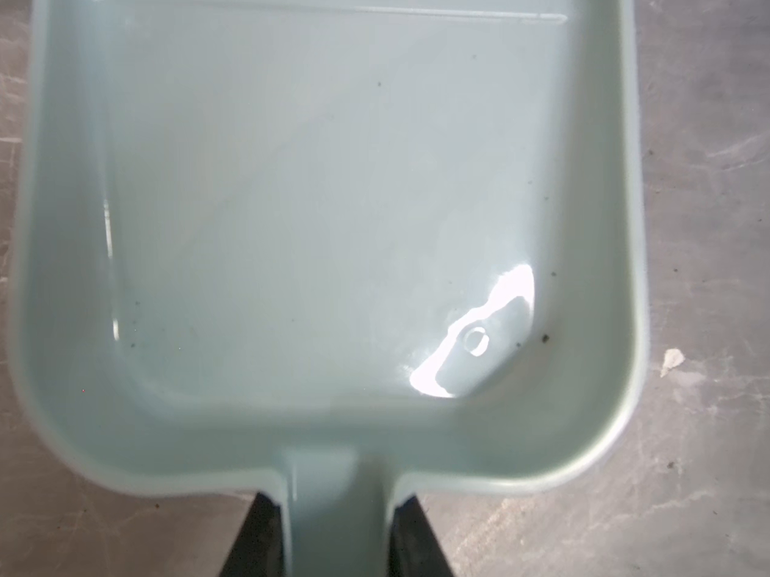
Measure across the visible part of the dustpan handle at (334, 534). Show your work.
True size ≈ 1.9 cm
Edges: (284, 534), (388, 534)
Apparent size = 388 - 284 = 104 px
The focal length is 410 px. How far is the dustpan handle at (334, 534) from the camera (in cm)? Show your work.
Depth = focal length × true size / apparent size = 410 × 1.9 / 104 = 7.5 cm
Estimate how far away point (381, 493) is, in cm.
7.6
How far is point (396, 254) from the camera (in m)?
0.099
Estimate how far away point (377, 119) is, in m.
0.099
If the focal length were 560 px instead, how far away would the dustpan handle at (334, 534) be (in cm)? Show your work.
Depth = focal length × true size / apparent size = 560 × 1.9 / 104 = 10.2 cm
